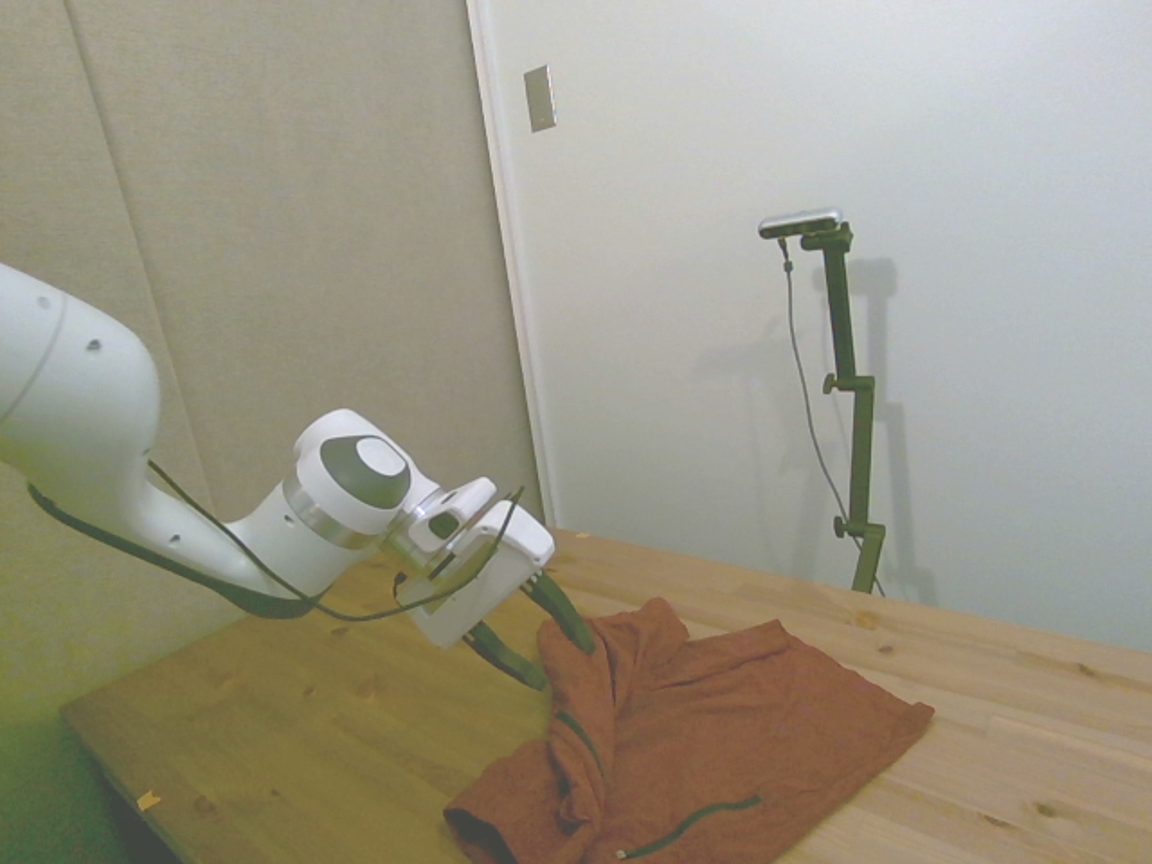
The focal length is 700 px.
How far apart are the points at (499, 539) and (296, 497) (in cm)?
18.6
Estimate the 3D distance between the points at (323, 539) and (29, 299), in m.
0.273
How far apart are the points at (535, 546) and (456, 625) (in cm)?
15.1
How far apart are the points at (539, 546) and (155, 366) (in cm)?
34.8
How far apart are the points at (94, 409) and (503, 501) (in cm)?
35.0
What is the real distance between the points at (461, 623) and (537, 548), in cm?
14.3
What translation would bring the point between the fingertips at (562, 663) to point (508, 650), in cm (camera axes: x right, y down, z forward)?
-5.8, -0.8, 1.8
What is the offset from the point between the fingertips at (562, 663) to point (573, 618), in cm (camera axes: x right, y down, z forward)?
1.1, -5.4, -2.7
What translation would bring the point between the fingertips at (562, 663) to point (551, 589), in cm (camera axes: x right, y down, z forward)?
-1.0, -8.3, -2.9
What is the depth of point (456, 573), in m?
0.713
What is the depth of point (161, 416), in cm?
48.3
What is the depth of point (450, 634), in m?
0.749
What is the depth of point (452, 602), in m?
0.728
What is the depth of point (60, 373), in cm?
41.5
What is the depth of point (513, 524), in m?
0.667
